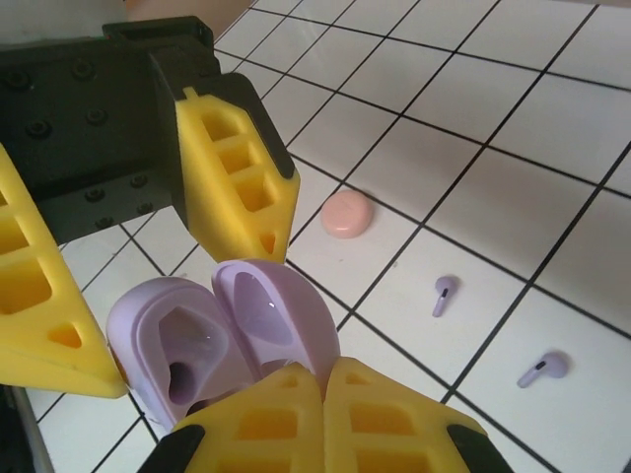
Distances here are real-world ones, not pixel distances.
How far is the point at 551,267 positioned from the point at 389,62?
1.005 ft

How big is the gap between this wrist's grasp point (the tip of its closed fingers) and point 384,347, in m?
0.232

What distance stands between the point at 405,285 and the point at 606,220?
0.524 ft

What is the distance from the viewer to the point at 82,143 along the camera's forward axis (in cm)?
11.9

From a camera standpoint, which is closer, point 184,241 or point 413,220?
point 413,220

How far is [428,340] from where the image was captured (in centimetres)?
30.2

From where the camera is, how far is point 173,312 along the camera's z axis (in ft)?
0.282

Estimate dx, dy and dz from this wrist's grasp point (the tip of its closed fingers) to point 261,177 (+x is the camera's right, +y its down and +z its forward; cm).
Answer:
(-1.8, -5.3, 2.1)

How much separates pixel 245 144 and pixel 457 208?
27.4 cm

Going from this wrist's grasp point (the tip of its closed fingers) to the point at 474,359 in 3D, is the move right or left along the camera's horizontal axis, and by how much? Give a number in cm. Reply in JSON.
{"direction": "right", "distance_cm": 11.5}

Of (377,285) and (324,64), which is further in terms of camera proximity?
(324,64)

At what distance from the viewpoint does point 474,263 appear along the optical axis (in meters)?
0.317

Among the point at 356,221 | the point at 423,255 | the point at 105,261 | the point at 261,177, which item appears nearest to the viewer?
the point at 261,177

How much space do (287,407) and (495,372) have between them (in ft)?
0.826

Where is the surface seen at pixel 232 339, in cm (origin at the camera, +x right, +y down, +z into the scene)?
(-2.0, 2.3, 9.2)

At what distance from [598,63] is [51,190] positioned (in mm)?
448

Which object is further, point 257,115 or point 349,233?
point 349,233

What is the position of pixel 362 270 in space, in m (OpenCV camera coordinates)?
(0.042, 0.027, 0.351)

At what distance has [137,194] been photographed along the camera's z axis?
5.63 inches

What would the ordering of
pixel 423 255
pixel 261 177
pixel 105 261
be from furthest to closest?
1. pixel 105 261
2. pixel 423 255
3. pixel 261 177

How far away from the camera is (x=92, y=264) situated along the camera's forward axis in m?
0.499

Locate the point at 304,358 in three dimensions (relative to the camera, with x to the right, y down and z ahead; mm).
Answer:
(-2, 25, 83)

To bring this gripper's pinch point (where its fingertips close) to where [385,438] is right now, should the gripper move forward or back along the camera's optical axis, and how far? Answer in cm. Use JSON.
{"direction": "back", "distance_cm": 3.3}

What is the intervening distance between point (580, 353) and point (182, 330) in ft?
0.909

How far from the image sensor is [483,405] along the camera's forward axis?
0.879ft

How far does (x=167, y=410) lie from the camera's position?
0.082 m

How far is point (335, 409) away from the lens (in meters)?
0.068
